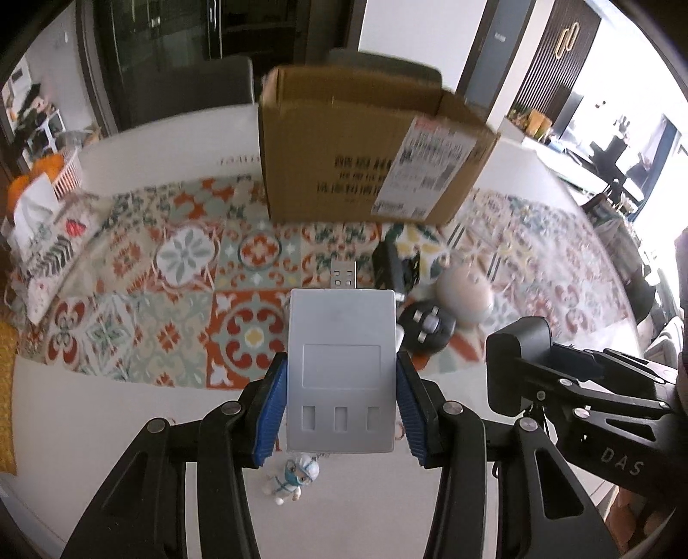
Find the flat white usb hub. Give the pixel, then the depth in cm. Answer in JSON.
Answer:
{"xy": [342, 370], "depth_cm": 11.0}

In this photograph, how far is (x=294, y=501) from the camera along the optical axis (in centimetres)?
17.1

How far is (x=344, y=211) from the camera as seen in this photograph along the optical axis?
0.293 metres

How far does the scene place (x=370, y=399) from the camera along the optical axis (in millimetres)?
107

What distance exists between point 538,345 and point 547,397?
4.4cm

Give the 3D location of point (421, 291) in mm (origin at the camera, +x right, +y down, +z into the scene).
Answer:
(89, -1, 282)

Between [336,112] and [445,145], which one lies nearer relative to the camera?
[336,112]

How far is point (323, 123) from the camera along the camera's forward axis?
190 millimetres

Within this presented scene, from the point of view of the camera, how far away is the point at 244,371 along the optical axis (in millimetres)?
220

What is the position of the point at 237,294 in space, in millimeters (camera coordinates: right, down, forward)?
(-105, 2, 254)

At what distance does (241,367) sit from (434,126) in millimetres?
282

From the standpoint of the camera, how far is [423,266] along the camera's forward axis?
29.8cm

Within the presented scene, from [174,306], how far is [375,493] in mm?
267

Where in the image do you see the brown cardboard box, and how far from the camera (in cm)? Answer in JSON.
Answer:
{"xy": [370, 155], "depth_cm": 22.5}

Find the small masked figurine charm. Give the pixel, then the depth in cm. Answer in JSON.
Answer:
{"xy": [295, 475], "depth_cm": 16.2}

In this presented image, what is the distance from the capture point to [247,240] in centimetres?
28.7

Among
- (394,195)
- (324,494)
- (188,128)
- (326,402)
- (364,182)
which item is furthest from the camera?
(188,128)

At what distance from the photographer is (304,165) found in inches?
8.99

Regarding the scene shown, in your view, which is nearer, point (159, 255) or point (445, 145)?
point (445, 145)

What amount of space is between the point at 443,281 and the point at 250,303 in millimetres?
199
